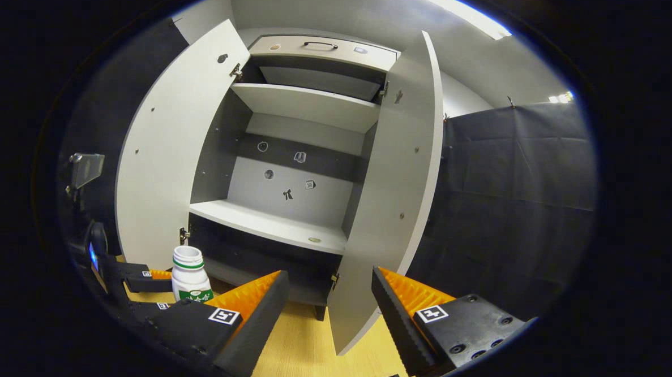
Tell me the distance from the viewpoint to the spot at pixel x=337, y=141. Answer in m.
0.678 m

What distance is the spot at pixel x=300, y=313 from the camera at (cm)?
48.3 cm

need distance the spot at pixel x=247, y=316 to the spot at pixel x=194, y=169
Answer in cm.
49.6 cm

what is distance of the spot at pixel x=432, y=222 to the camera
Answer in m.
1.022 m

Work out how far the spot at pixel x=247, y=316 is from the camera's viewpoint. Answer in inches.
2.6 in

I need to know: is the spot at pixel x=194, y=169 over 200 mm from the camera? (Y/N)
Y

